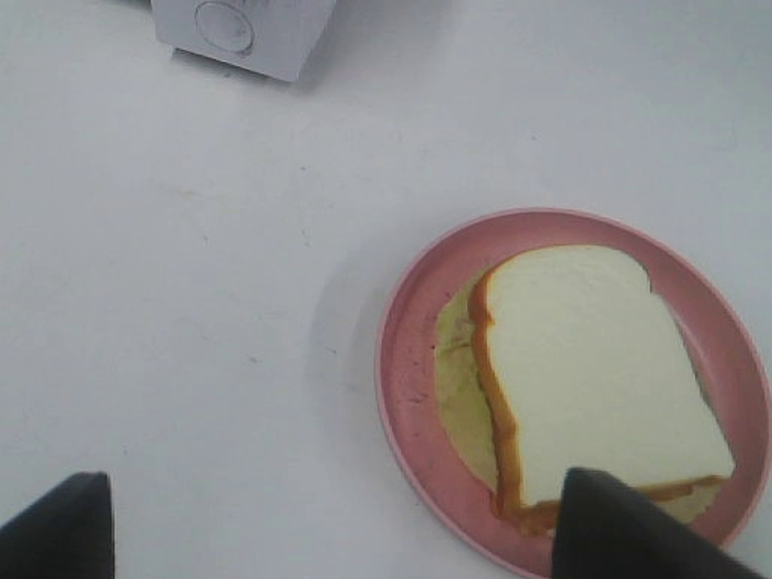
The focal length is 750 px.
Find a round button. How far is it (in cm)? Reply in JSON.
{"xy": [223, 26], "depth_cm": 44.3}
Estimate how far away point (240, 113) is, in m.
0.477
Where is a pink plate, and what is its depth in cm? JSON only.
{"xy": [719, 344], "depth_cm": 41.9}
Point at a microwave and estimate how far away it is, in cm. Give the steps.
Position in the image: (267, 35)
Edge pixels: (160, 39), (317, 39)
Size in the image = 317 - 160 = 157 px
True size ≈ 9.7 cm
Distance = focal length * true size / size in the image = 750 * 9.7 / 157 = 46.3 cm
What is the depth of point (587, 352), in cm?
37.4
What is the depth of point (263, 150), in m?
0.468
